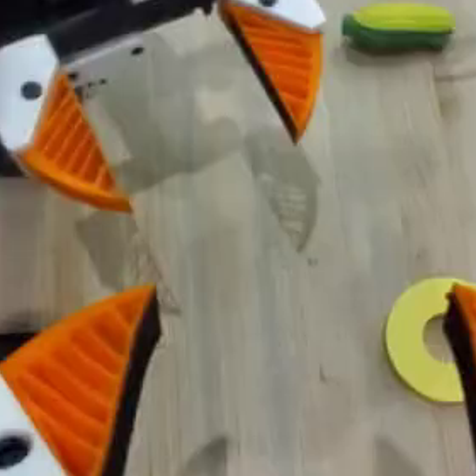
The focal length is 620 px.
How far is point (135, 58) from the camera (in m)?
0.524
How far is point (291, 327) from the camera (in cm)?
45.6
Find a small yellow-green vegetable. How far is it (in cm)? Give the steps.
Position in the image: (393, 26)
Opposite edges: (342, 27), (454, 27)
Span in pixels = 454 − 342 = 112 px
Physical span ≈ 9.1 cm
Distance from the camera = focal length × physical span ÷ span in pixels = 620 × 9.1 ÷ 112 = 50.4 cm
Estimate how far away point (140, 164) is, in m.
0.496
